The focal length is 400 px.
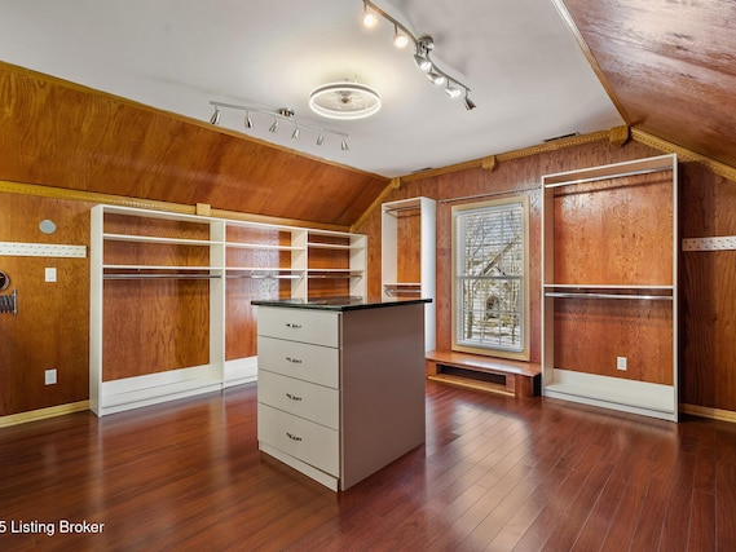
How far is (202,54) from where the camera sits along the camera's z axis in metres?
2.46

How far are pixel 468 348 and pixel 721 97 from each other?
11.0 feet

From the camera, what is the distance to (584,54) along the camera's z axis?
245 cm

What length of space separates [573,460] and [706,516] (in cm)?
71

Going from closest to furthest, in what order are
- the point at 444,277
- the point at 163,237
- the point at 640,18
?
the point at 640,18, the point at 163,237, the point at 444,277

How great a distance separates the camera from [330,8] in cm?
204

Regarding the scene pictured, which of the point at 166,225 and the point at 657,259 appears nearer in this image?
the point at 657,259

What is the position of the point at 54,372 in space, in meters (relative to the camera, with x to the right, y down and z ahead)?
(-2.80, 0.87, 3.58)

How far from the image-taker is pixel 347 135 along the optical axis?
155 inches

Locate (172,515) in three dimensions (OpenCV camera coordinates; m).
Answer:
(-1.00, 1.23, 2.05)

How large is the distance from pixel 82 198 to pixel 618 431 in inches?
200

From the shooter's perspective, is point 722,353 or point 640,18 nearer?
point 640,18

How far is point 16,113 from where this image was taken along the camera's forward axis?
293 cm

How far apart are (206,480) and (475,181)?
4.09m

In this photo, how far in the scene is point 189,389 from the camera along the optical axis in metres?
4.08

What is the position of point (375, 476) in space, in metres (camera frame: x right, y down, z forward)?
(0.05, 1.21, 2.41)

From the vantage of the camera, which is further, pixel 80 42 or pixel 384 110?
pixel 384 110

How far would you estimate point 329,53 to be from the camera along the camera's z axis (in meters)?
2.47

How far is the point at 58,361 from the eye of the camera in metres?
3.61

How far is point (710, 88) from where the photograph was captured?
7.15ft

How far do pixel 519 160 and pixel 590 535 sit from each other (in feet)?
12.1

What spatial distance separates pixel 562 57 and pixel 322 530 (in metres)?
3.04

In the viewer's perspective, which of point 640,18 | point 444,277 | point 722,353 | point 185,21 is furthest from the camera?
point 444,277
